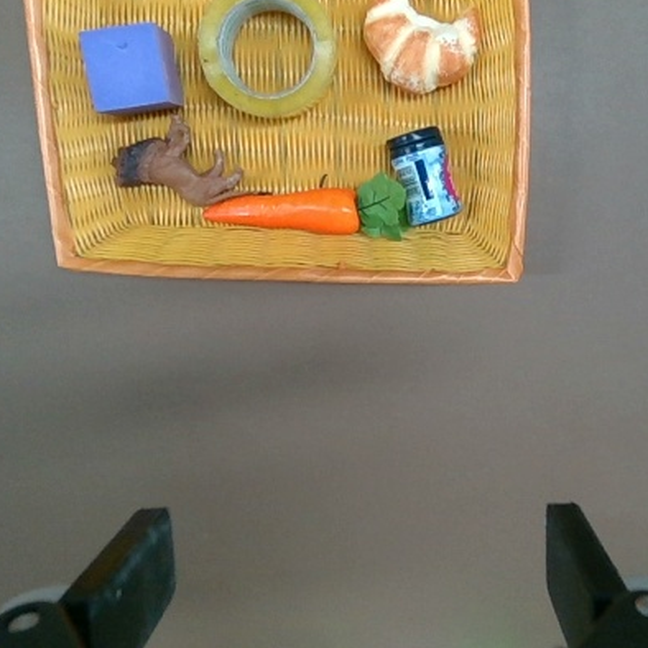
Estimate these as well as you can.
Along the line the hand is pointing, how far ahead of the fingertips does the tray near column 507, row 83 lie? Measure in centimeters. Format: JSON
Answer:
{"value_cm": 39.2}
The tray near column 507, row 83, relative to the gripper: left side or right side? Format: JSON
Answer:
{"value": "right"}
